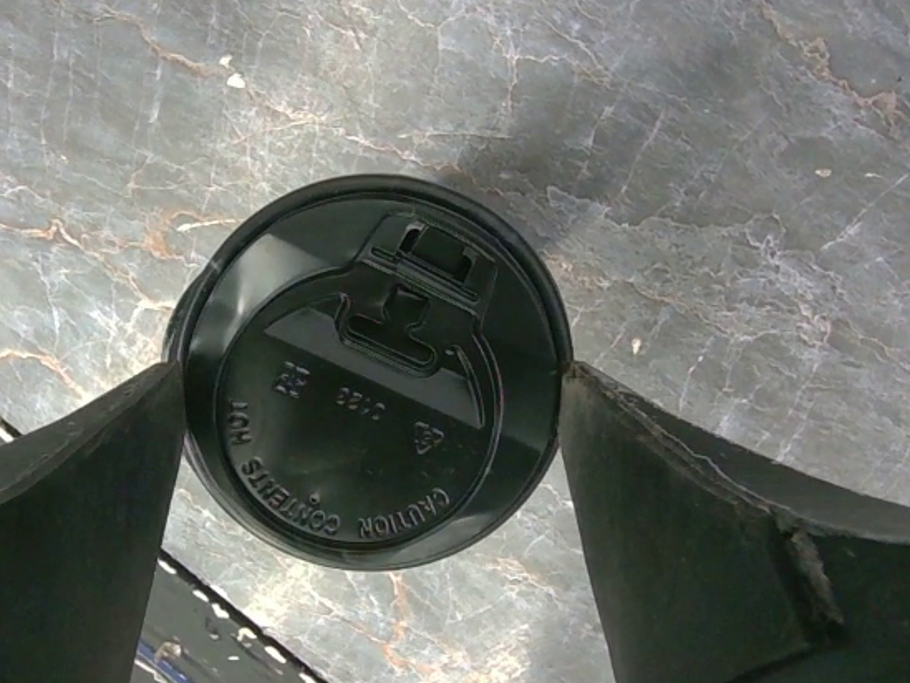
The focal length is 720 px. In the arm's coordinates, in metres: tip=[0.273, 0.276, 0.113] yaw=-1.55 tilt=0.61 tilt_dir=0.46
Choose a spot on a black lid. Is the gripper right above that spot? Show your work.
Black lid: pixel (367, 339)
Spot straight below the gripper: (368, 376)
Error right in the picture ≈ 0.000 m
Error up in the picture ≈ 0.008 m
Picture right, in the arm's axes = (cos(yaw), sin(yaw)) = (cos(-1.55), sin(-1.55)) = (0.021, -1.000)
Picture up, in the arm's axes = (-sin(yaw), cos(yaw)) = (1.000, 0.021)
Move = error right × picture right + error up × picture up = 0.000 × (0.021, -1.000) + 0.008 × (1.000, 0.021) = (0.008, 0.000) m
New position = tip + move = (0.273, 0.276) + (0.008, 0.000) = (0.281, 0.276) m
Length of the move = √(0.008² + 0.000²) = 0.008 m
Lined up (within 0.02 m)? 0.008 < 0.02, so yes
